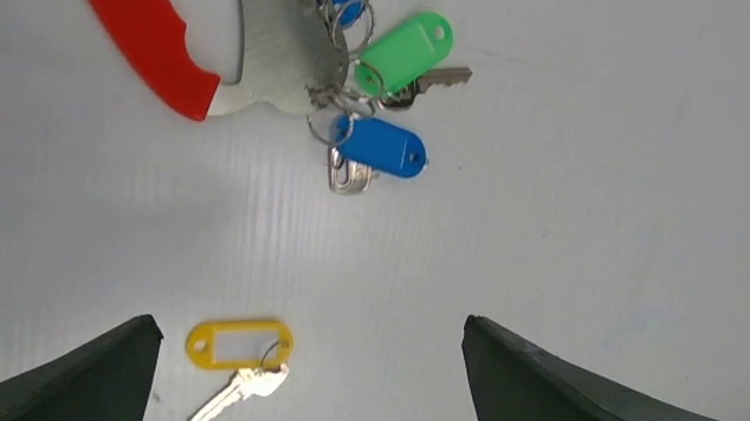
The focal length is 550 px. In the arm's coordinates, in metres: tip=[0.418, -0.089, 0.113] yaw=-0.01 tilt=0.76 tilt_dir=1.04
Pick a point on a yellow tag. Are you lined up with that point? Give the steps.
Yellow tag: pixel (202, 338)
Going straight down, the gripper lands at: (216, 255)
Gap right in the picture ≈ -0.009 m
Gap up in the picture ≈ -0.036 m
Picture right, in the arm's axes = (cos(yaw), sin(yaw)) = (cos(-0.01), sin(-0.01)) = (1.000, -0.010)
Picture up, in the arm's axes = (-sin(yaw), cos(yaw)) = (0.010, 1.000)
Move = gap right * picture right + gap up * picture up = -0.009 * (1.000, -0.010) + (-0.036) * (0.010, 1.000) = (-0.009, -0.036) m
Target = tip + move = (0.418, -0.089) + (-0.009, -0.036) = (0.409, -0.125) m
Distance to move = sqrt((-0.009)^2 + (-0.036)^2) = 0.037 m
Lined up (within 0.02 m)? 0.037 >= 0.02, so no
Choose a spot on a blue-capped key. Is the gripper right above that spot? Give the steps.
Blue-capped key: pixel (377, 143)
Going straight down, the gripper lands at: (216, 255)
Gap right in the picture ≈ 0.074 m
Gap up in the picture ≈ 0.046 m
Picture right, in the arm's axes = (cos(yaw), sin(yaw)) = (cos(-0.01), sin(-0.01)) = (1.000, -0.010)
Picture up, in the arm's axes = (-sin(yaw), cos(yaw)) = (0.010, 1.000)
Move = gap right * picture right + gap up * picture up = 0.074 * (1.000, -0.010) + 0.046 * (0.010, 1.000) = (0.074, 0.045) m
Target = tip + move = (0.418, -0.089) + (0.074, 0.045) = (0.492, -0.044) m
Distance to move = sqrt(0.074^2 + 0.045^2) = 0.087 m
Lined up (within 0.02 m)? 0.087 >= 0.02, so no
